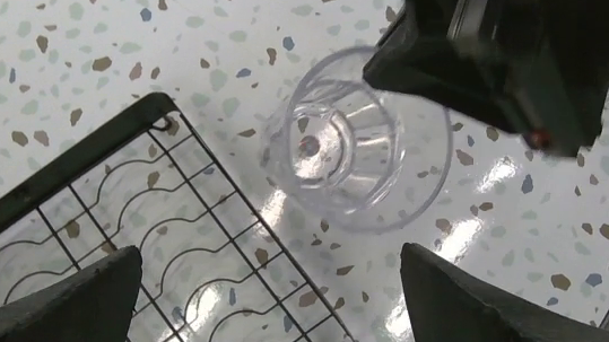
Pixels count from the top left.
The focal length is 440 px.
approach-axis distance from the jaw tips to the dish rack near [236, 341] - 7.9 cm
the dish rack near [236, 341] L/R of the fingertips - Left
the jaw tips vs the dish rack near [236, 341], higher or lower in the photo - Higher
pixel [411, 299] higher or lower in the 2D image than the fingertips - Lower
